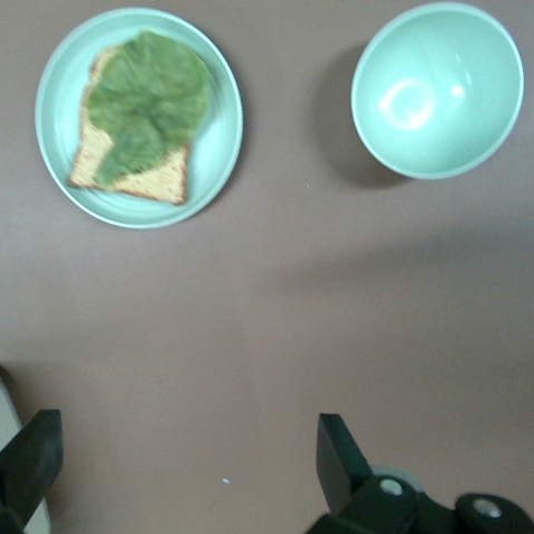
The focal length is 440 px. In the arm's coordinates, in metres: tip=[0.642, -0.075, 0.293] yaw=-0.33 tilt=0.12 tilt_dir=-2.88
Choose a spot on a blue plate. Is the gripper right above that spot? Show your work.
Blue plate: pixel (217, 142)
Where the gripper would land: (235, 289)
Error right in the image ≈ -0.014 m
Error up in the image ≈ 0.147 m
Image right, in the arm's axes = (cos(yaw), sin(yaw)) = (cos(-0.33), sin(-0.33)) = (0.946, -0.324)
Image up, in the arm's axes = (-sin(yaw), cos(yaw)) = (0.324, 0.946)
Move = error right · image right + error up · image up = -0.014 · (0.946, -0.324) + 0.147 · (0.324, 0.946) = (0.034, 0.144) m
Goal = tip + move = (0.642, -0.075) + (0.034, 0.144) = (0.676, 0.069) m
Length of the move = √(0.034² + 0.144²) = 0.148 m
Lined up (within 0.02 m)? 0.148 ≥ 0.02, so no
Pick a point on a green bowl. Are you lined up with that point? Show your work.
Green bowl: pixel (436, 94)
Where the gripper would land: (235, 289)
Error right in the image ≈ 0.183 m
Error up in the image ≈ 0.183 m
Image right, in the arm's axes = (cos(yaw), sin(yaw)) = (cos(-0.33), sin(-0.33)) = (0.946, -0.324)
Image up, in the arm's axes = (-sin(yaw), cos(yaw)) = (0.324, 0.946)
Move = error right · image right + error up · image up = 0.183 · (0.946, -0.324) + 0.183 · (0.324, 0.946) = (0.232, 0.114) m
Goal = tip + move = (0.642, -0.075) + (0.232, 0.114) = (0.874, 0.039) m
Length of the move = √(0.232² + 0.114²) = 0.258 m
Lined up (within 0.02 m)? 0.258 ≥ 0.02, so no
